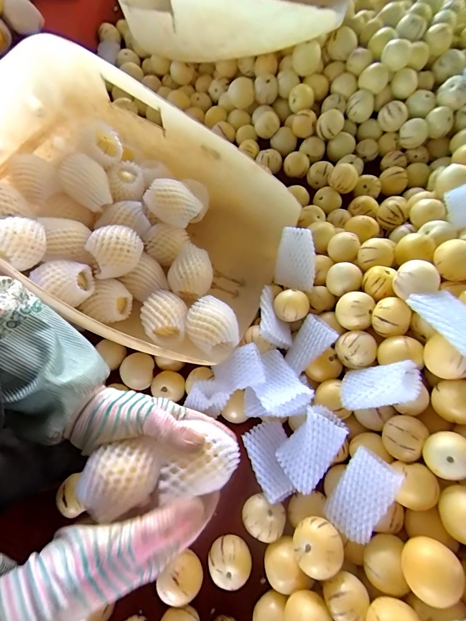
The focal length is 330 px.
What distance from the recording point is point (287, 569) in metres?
0.36

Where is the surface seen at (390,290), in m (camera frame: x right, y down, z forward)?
(0.204, -0.025, 0.426)

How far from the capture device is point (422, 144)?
0.64m

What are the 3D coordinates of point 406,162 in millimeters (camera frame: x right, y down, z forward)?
(342, -292, 648)

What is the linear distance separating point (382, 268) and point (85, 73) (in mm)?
511

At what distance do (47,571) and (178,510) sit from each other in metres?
0.10

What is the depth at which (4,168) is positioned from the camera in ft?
1.50

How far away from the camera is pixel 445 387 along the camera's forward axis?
36.2 cm

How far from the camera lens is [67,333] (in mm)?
335

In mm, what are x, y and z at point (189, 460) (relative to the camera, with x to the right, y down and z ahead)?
(-38, 131, 286)

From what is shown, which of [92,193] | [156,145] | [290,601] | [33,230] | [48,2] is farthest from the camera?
[48,2]

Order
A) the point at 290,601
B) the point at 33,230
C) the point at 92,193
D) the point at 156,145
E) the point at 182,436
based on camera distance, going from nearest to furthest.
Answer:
the point at 182,436 < the point at 290,601 < the point at 33,230 < the point at 92,193 < the point at 156,145

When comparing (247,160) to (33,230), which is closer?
(33,230)

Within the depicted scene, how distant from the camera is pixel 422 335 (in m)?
0.41

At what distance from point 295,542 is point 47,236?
464 mm

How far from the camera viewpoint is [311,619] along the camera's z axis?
12.56 inches

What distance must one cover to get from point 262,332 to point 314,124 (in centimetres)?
45.9

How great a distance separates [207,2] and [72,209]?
40.1cm

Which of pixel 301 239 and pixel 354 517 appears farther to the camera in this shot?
pixel 301 239

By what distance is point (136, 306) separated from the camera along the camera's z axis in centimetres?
48.4

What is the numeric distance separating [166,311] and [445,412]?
0.34m

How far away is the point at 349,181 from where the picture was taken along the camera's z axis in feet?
1.92

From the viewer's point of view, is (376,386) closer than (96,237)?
Yes
